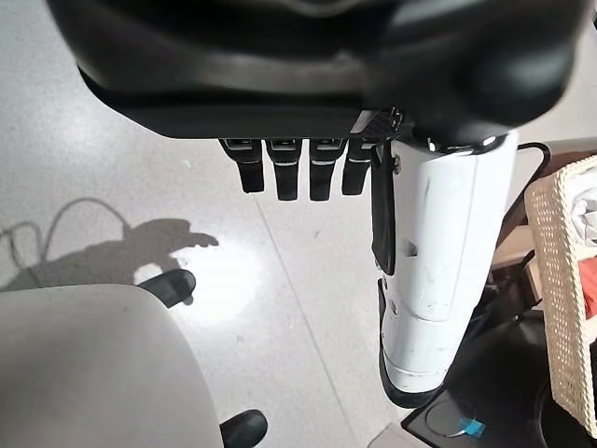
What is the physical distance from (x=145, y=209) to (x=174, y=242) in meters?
0.10

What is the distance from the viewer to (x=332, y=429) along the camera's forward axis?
81.0cm

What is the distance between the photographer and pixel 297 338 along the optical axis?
2.552 feet

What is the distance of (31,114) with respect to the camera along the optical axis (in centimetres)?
63.7

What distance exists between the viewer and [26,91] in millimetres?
633

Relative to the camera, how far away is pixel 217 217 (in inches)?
28.51

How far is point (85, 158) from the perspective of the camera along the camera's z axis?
662mm

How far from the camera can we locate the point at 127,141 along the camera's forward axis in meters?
0.68

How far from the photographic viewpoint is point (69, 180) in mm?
658

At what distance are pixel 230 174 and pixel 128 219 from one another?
0.816ft

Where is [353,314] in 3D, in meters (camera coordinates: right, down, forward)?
(0.125, 0.249, 0.806)

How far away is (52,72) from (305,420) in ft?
3.29

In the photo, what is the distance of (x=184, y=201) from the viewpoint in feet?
2.32

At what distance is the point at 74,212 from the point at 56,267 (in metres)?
0.12

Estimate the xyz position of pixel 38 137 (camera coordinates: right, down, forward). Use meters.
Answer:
(-0.564, -0.175, 0.642)

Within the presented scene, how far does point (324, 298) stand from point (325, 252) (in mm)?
119

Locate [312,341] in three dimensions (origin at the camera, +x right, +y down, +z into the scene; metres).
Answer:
(0.016, 0.312, 0.786)

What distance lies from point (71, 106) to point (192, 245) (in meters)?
0.39
